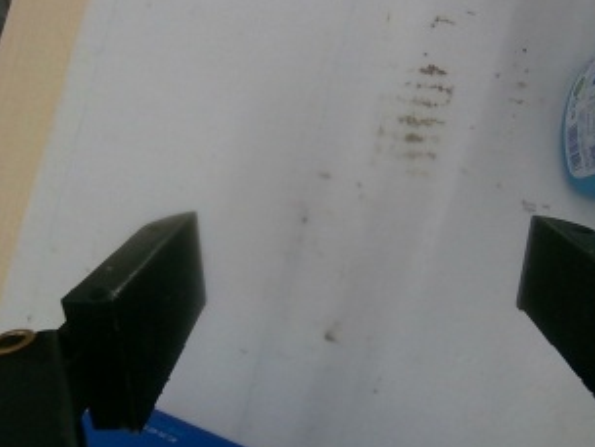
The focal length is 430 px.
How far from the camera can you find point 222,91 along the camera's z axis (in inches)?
11.76

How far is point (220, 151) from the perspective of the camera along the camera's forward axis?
0.29 metres

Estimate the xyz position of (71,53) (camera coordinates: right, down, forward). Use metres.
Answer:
(-0.172, -0.129, 0.332)

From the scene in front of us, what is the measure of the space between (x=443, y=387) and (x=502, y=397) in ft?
0.11

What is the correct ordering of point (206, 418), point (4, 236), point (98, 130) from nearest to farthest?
1. point (206, 418)
2. point (98, 130)
3. point (4, 236)

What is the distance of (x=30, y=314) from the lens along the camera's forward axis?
0.32 meters

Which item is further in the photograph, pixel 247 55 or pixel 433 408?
pixel 247 55

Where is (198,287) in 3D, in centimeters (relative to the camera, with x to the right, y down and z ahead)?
(-2.3, 1.5, 10.1)

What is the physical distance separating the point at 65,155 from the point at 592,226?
35.8cm

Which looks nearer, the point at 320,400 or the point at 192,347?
the point at 320,400

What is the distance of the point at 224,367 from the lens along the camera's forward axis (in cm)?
27.9

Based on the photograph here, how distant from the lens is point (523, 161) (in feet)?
0.81

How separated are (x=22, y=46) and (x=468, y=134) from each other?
36.5 centimetres

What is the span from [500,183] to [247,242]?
0.535 ft

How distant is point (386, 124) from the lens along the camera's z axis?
0.27 metres

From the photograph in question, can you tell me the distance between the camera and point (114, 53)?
1.058 ft

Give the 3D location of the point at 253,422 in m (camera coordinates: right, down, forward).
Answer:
(-0.028, 0.126, 0.271)

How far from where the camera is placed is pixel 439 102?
26.3 centimetres

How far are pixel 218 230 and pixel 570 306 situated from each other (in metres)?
0.23

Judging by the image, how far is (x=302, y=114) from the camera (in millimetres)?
283

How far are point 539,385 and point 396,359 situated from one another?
0.08 m

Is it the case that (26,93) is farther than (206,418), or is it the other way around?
(26,93)

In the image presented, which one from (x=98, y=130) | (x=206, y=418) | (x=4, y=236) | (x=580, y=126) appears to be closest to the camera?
(x=580, y=126)
